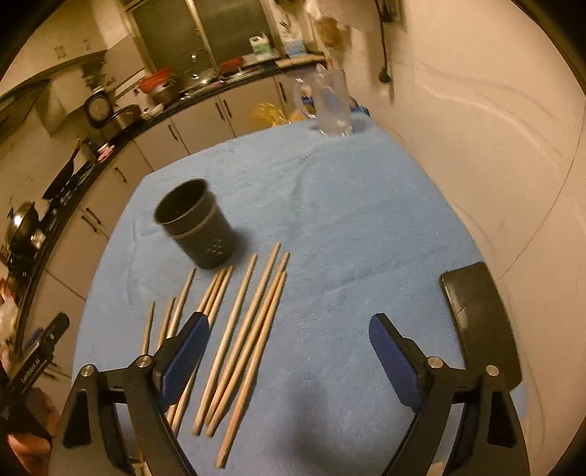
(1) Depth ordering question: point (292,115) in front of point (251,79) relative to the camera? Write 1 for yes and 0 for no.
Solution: 1
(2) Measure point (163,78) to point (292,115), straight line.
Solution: 127.7 cm
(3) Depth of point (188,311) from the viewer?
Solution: 26.7 cm
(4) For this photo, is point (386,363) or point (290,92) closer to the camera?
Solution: Point (386,363)
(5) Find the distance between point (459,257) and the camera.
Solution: 22.1 cm
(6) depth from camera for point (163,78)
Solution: 113.0 cm
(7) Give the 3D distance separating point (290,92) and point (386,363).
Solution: 149.6 cm
